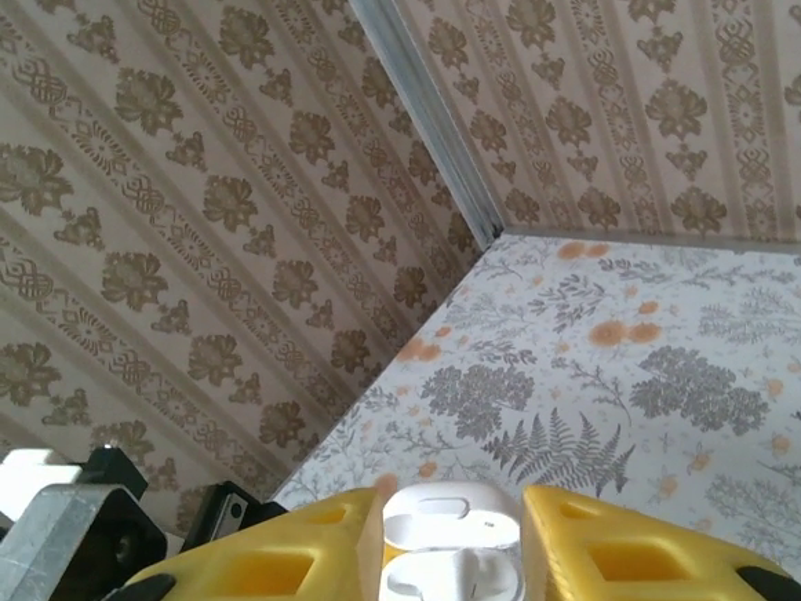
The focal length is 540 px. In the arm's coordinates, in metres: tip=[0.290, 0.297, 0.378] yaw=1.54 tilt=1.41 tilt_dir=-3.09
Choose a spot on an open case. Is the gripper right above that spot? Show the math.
Open case: at (448, 582)
Spot straight below the gripper: below the picture
Error right in the picture ≈ -0.030 m
Error up in the picture ≈ 0.022 m
Picture right, in the arm's axes = (cos(yaw), sin(yaw)) = (cos(1.54), sin(1.54)) = (0.031, 1.000)
Picture up, in the arm's axes = (-sin(yaw), cos(yaw)) = (-1.000, 0.031)
Move = error right × picture right + error up × picture up = -0.030 × (0.031, 1.000) + 0.022 × (-1.000, 0.031) = (-0.023, -0.029) m
Target = tip + move = (0.290, 0.297) + (-0.023, -0.029) = (0.267, 0.268) m
Distance to move = √((-0.023)² + (-0.029)²) = 0.037 m
Lined up (within 0.02 m)? 0.037 ≥ 0.02, so no
